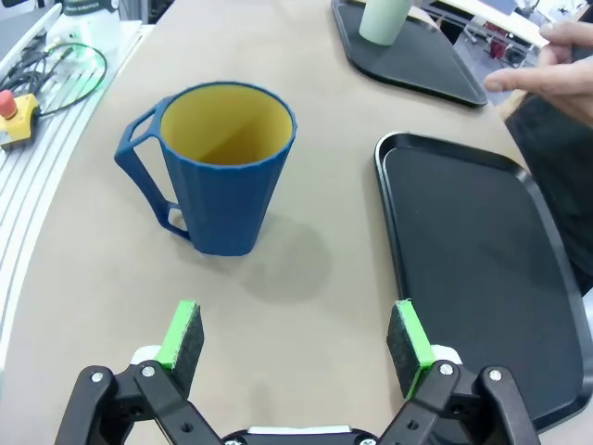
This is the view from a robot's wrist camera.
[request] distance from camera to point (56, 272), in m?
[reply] 0.223m
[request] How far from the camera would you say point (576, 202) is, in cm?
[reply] 38.3cm
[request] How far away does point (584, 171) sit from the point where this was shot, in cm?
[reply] 35.7cm
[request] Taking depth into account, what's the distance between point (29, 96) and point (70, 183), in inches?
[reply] 13.4in
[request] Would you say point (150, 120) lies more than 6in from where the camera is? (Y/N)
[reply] Y
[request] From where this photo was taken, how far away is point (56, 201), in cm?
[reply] 25.5cm
